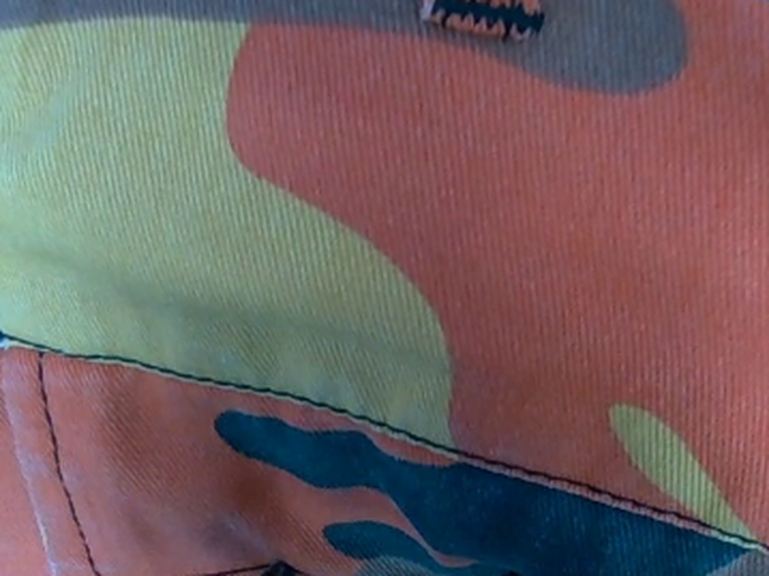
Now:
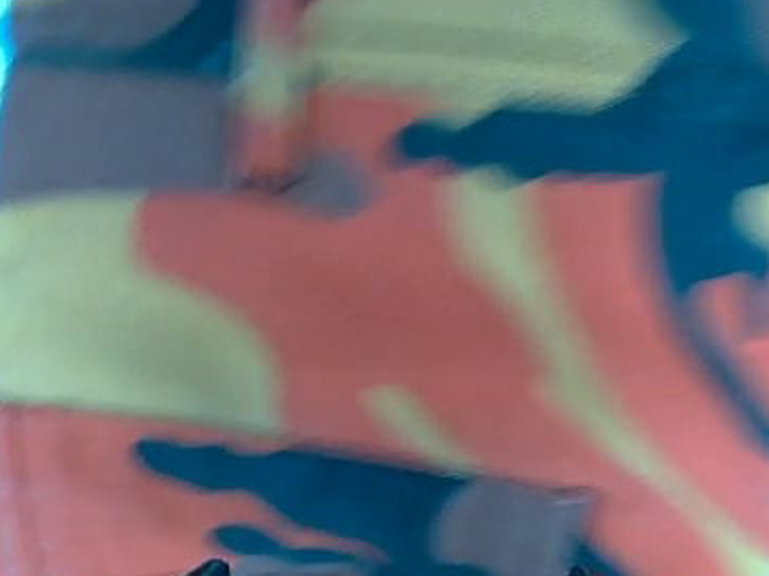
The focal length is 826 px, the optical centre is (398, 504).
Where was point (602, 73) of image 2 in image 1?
out of view
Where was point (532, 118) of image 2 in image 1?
out of view
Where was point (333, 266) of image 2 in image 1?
[584, 183]
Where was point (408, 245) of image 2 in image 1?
[736, 156]
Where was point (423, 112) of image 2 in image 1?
out of view
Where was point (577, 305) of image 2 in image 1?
out of view
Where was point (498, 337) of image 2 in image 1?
out of view
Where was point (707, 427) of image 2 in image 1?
out of view
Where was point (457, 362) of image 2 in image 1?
out of view
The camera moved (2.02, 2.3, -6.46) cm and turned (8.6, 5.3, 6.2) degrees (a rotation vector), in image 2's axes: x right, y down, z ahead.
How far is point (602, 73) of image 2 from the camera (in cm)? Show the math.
Match in image 1: out of view, so can't triangulate
Estimated depth ≈ 13.5 cm
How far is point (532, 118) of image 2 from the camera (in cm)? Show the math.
Match in image 1: out of view, so can't triangulate
Estimated depth ≈ 13.9 cm
